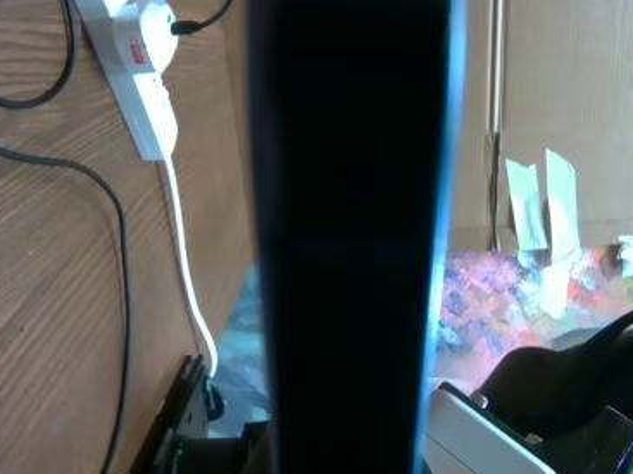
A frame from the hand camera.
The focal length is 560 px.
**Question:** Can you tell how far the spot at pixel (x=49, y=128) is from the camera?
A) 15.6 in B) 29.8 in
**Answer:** A) 15.6 in

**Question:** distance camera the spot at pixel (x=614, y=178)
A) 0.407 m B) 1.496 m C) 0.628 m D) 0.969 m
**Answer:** D) 0.969 m

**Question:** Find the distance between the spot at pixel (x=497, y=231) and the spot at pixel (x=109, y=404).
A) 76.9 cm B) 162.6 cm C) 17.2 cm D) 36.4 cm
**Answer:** A) 76.9 cm

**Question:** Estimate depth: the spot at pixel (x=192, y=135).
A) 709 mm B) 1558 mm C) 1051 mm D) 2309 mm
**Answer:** A) 709 mm

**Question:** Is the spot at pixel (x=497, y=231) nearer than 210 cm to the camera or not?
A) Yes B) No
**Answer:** A) Yes

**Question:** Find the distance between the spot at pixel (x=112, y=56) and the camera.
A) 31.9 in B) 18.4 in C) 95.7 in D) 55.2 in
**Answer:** B) 18.4 in

